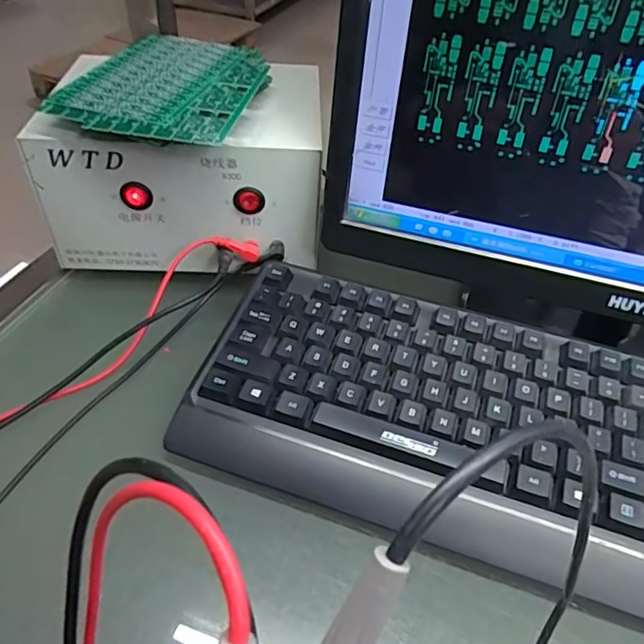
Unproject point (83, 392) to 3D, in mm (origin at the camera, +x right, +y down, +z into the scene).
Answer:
(-156, 46, 364)

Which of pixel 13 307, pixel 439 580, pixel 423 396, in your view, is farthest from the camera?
pixel 13 307

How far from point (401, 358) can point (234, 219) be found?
16.3 cm

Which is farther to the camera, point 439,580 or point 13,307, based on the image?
point 13,307

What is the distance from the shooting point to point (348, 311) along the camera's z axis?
0.380 metres

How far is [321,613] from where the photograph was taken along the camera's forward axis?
11.02 inches

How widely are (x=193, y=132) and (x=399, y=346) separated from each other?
0.185 m

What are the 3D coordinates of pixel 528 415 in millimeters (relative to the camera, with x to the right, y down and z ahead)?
(122, 55, 329)

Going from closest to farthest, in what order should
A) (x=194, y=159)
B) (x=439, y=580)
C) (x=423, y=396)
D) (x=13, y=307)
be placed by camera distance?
(x=439, y=580) → (x=423, y=396) → (x=194, y=159) → (x=13, y=307)

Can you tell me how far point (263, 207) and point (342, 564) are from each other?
244 millimetres

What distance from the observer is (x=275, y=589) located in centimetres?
28.6

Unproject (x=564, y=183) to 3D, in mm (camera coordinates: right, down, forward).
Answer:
(261, -149, 600)

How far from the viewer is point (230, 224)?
416mm

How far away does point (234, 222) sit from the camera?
0.414 meters

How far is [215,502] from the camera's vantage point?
0.314 m

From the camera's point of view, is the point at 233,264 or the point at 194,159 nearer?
the point at 194,159

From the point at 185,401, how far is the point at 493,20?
0.276m

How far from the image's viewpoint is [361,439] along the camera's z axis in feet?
1.054

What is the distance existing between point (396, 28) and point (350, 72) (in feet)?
0.115

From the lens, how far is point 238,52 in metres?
0.433

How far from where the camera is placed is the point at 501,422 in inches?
12.91

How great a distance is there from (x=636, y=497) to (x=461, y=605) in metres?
0.111

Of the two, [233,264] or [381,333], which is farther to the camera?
[233,264]
